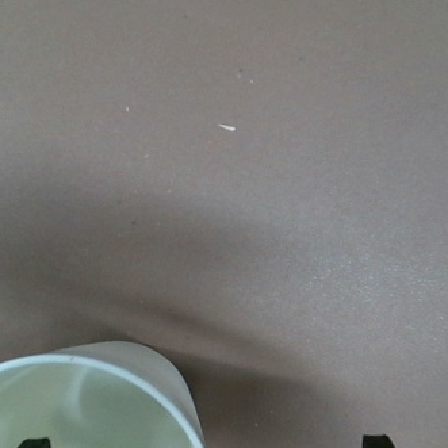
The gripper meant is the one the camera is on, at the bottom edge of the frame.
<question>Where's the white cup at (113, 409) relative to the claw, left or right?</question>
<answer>The white cup at (113, 409)? left.</answer>
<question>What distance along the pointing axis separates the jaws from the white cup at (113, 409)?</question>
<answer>Roughly 0.033 meters.</answer>
